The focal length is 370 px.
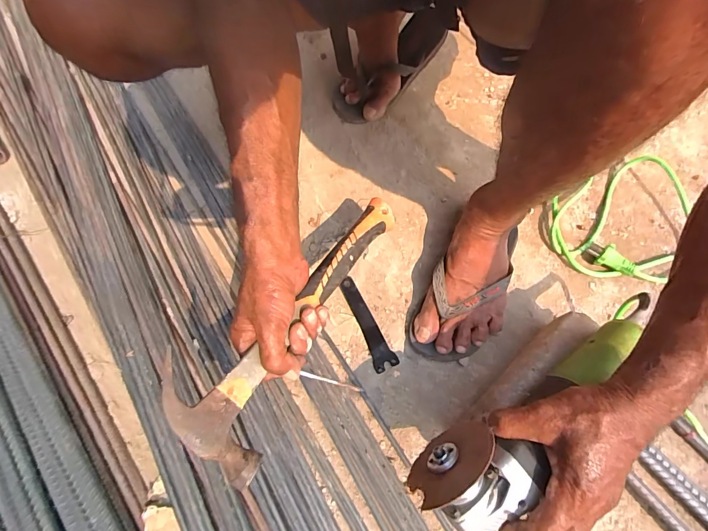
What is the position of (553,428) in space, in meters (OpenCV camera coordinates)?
(0.160, 0.130, 0.292)

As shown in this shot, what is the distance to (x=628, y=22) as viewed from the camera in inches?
5.85

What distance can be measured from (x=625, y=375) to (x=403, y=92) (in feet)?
1.831

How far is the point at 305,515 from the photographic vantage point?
1.379 ft

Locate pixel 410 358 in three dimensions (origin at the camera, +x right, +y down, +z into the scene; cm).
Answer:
(7.6, 12.5, 49.8)

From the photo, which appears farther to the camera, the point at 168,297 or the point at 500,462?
the point at 168,297

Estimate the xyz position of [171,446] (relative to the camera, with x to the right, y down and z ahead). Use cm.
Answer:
(-21.7, 21.6, 45.3)

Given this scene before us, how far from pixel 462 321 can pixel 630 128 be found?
0.308 meters

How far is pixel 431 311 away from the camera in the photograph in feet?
1.564

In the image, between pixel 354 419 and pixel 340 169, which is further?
pixel 340 169

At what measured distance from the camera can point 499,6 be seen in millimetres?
312

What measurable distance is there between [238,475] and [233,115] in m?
0.310

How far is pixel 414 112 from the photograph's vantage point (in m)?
0.645

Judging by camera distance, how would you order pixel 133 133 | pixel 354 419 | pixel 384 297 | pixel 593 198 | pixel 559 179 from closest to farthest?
pixel 559 179 < pixel 354 419 < pixel 384 297 < pixel 593 198 < pixel 133 133

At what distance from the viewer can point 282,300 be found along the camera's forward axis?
1.108 ft

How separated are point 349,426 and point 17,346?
0.456 metres

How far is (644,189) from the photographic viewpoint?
588mm

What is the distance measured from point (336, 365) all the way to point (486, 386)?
195 millimetres

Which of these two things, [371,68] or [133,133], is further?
[133,133]

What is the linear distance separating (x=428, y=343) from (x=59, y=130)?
740 mm

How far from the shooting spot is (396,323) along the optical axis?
1.666ft

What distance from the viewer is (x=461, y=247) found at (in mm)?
467

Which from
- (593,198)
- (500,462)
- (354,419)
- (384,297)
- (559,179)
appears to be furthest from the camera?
(593,198)
